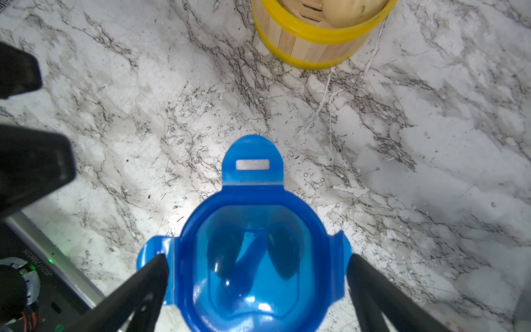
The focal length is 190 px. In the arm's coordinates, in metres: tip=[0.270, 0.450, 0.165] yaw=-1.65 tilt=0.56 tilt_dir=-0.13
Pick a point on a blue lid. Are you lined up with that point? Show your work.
Blue lid: pixel (257, 263)
Going straight down, the gripper lands at: (259, 263)
Offset right in the image ≈ -0.001 m
Offset up in the image ≈ 0.000 m
Image right, in the arm's axes = (cos(yaw), sin(yaw)) = (cos(-1.65), sin(-1.65)) = (-0.079, -0.997)
Image up, in the arm's axes = (-sin(yaw), cos(yaw)) = (0.997, -0.079)
Move = offset right × image right + offset up × image up = -0.001 × (-0.079, -0.997) + 0.000 × (0.997, -0.079) = (0.000, 0.001) m
Goal = tip + move = (0.270, 0.450) + (0.000, 0.001) = (0.270, 0.451) m
Distance to move = √(0.000² + 0.001²) = 0.001 m
Lined up (within 0.02 m)? 0.001 < 0.02, so yes
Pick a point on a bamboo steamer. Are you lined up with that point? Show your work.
Bamboo steamer: pixel (297, 35)
Going straight down, the gripper lands at: (259, 263)
Offset right in the image ≈ 0.041 m
Offset up in the image ≈ 0.186 m
Image right, in the arm's axes = (cos(yaw), sin(yaw)) = (cos(-1.65), sin(-1.65)) = (-0.079, -0.997)
Image up, in the arm's axes = (-sin(yaw), cos(yaw)) = (0.997, -0.079)
Move = offset right × image right + offset up × image up = 0.041 × (-0.079, -0.997) + 0.186 × (0.997, -0.079) = (0.182, -0.056) m
Goal = tip + move = (0.270, 0.450) + (0.182, -0.056) = (0.452, 0.394) m
Distance to move = √(0.182² + (-0.056)²) = 0.190 m
Lined up (within 0.02 m)? 0.190 ≥ 0.02, so no
